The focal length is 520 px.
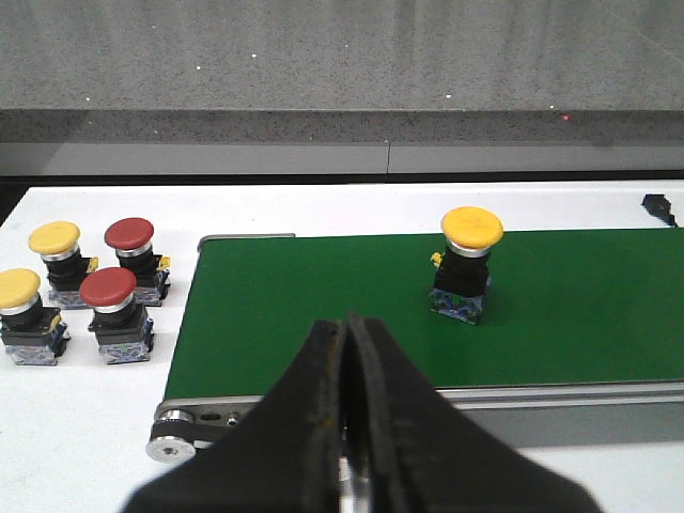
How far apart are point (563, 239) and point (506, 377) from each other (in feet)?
0.517

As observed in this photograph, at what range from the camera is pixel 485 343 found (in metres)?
0.350

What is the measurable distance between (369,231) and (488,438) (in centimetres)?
48.3

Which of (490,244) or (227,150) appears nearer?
(490,244)

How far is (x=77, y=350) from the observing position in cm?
42.9

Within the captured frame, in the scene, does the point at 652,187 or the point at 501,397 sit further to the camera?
the point at 652,187

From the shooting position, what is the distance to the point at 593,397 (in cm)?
33.0

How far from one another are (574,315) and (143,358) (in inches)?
12.85

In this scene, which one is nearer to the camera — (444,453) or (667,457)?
(444,453)

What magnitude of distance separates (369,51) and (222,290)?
0.426 meters

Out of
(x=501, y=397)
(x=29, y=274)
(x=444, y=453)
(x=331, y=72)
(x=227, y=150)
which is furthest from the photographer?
(x=331, y=72)

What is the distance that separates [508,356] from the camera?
34.3 centimetres

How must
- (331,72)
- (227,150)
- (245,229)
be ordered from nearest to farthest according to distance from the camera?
(245,229), (227,150), (331,72)

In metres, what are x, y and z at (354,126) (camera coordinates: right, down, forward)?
(0.013, -0.116, 0.574)

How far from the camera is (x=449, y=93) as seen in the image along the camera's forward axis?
58.7 centimetres

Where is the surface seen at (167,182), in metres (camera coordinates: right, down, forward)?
(-0.208, -0.060, 0.622)

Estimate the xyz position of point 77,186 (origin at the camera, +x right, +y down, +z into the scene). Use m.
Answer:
(-0.308, -0.054, 0.613)

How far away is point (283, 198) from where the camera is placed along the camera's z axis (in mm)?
597

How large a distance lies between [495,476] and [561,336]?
1.066ft

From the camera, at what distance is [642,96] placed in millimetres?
579

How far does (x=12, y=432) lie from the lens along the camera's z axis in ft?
1.220

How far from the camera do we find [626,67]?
0.640 m

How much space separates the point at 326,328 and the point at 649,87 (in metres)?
0.626
